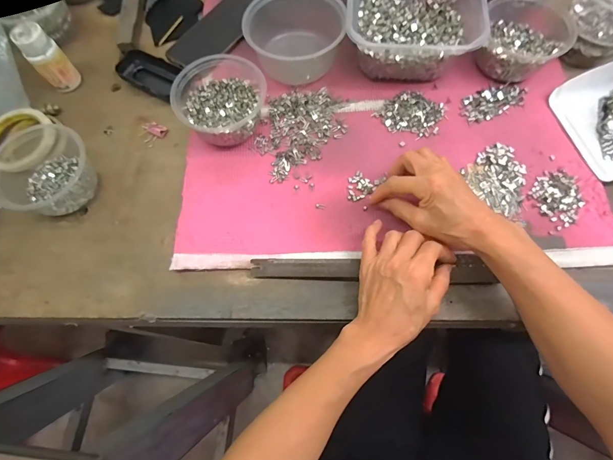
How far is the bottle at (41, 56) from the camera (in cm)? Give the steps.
Edge pixels: (17, 24), (74, 90)
Physical size ≈ 12.4 cm
Apparent size = √((74 − 17)² + (90 − 24)²) = 87 px
Focal length ≈ 330 px
Distance from the camera = focal length × physical size / apparent size = 330 × 12.4 / 87 = 47.0 cm
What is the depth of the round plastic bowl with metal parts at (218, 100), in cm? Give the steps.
Edge pixels: (170, 100), (265, 100)
Physical size ≈ 12.5 cm
Apparent size = 265 − 170 = 95 px
Distance from the camera = focal length × physical size / apparent size = 330 × 12.5 / 95 = 43.4 cm
